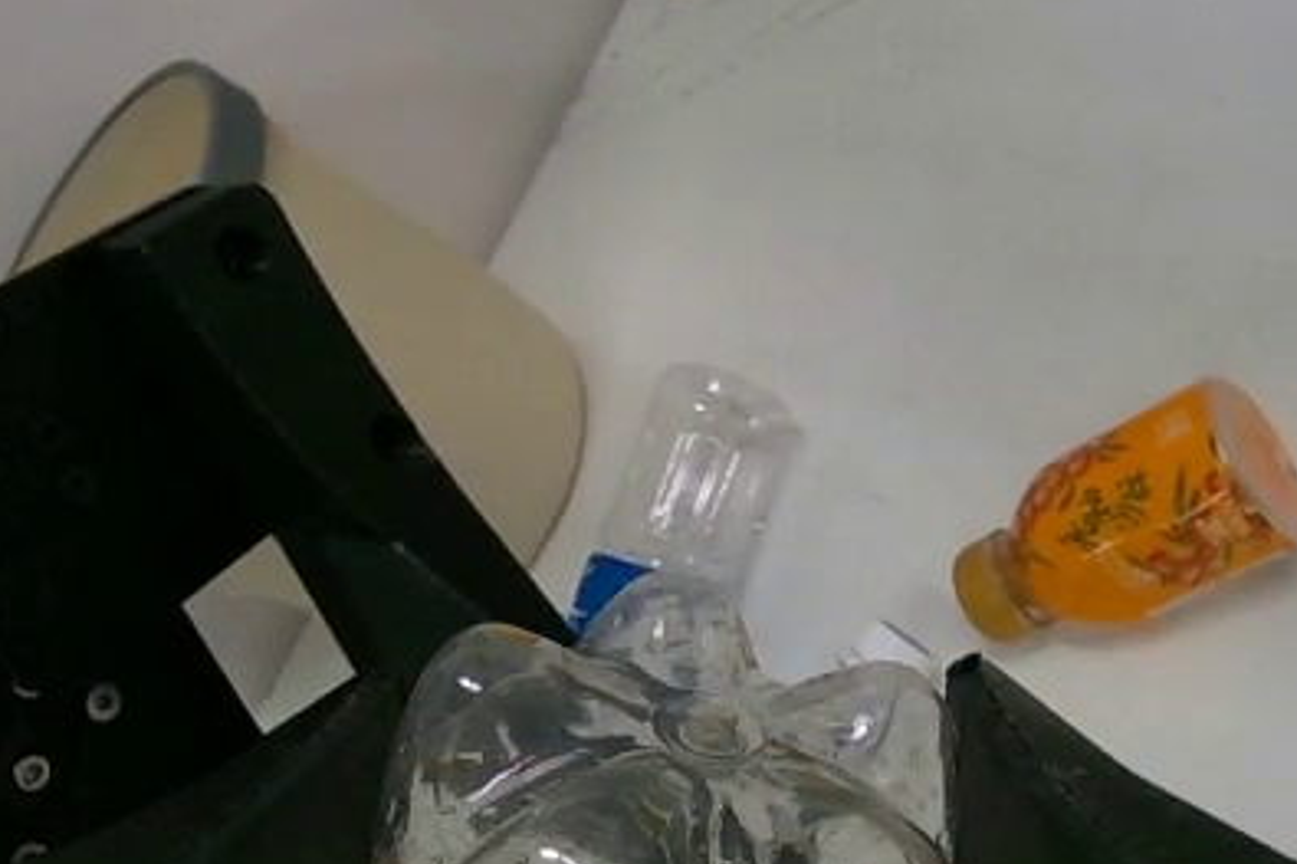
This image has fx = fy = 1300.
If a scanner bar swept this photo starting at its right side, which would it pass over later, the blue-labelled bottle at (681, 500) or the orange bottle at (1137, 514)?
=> the blue-labelled bottle
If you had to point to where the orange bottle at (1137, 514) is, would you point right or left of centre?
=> right
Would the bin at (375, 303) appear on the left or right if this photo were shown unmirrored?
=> left
